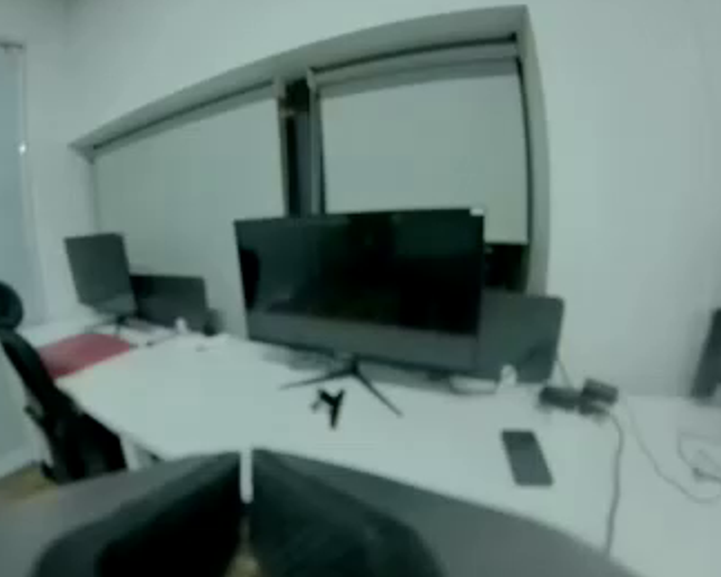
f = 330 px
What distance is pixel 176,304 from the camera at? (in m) It's about 1.25 m away.
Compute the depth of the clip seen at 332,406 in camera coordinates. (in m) 0.81 m or so.
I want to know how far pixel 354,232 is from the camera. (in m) Roughly 0.77 m.
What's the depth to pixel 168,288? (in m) About 1.24 m.
